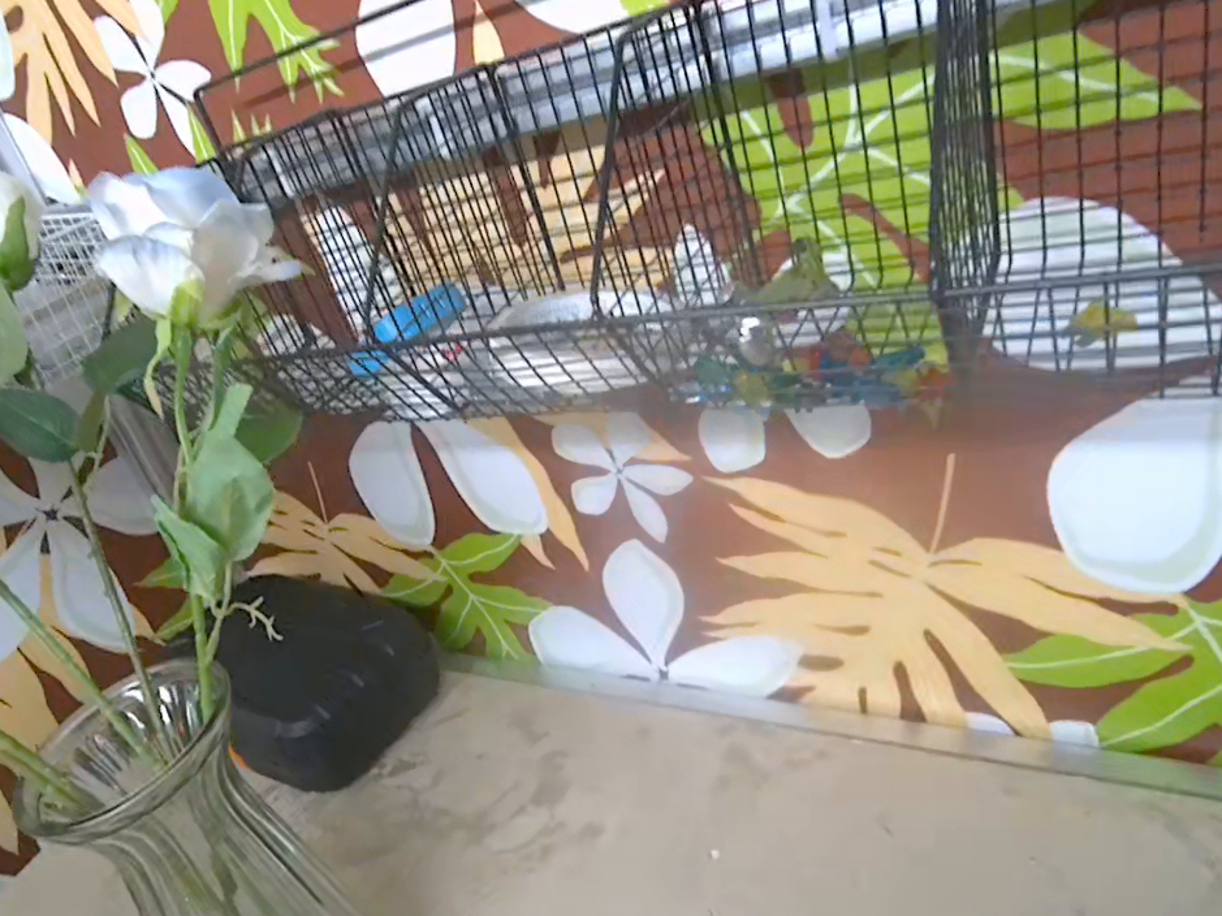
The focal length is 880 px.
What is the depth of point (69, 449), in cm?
43.8
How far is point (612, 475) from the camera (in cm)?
58.7
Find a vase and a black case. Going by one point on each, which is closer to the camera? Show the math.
Vase: at (237, 893), depth: about 40.8 cm
Black case: at (333, 682), depth: about 64.1 cm
Depths: 40.8 < 64.1
Closer: vase
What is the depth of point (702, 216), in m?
0.457
